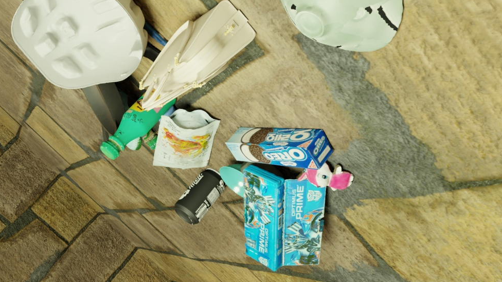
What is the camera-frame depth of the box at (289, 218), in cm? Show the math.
Edges: (274, 174), (274, 271)
Actual size across the line of sight ~ 20.8 cm
Apparent size = 271 - 174 = 97 px
Focal length ~ 470 px
Depth = focal length * actual size / apparent size = 470 * 20.8 / 97 = 100.8 cm
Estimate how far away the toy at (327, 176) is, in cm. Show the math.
Edges: (305, 170), (352, 181)
Actual size across the line of sight ~ 9.3 cm
Apparent size = sqrt((352 - 305)**2 + (181 - 170)**2) = 48 px
Depth = focal length * actual size / apparent size = 470 * 9.3 / 48 = 91.1 cm
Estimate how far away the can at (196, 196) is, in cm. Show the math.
Edges: (218, 173), (182, 219)
Actual size across the line of sight ~ 15.8 cm
Apparent size = sqrt((218 - 182)**2 + (219 - 173)**2) = 58 px
Depth = focal length * actual size / apparent size = 470 * 15.8 / 58 = 128.0 cm
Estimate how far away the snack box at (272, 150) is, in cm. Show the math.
Edges: (226, 145), (333, 149)
Actual size across the line of sight ~ 21.0 cm
Apparent size = sqrt((333 - 226)**2 + (149 - 145)**2) = 107 px
Depth = focal length * actual size / apparent size = 470 * 21.0 / 107 = 92.2 cm
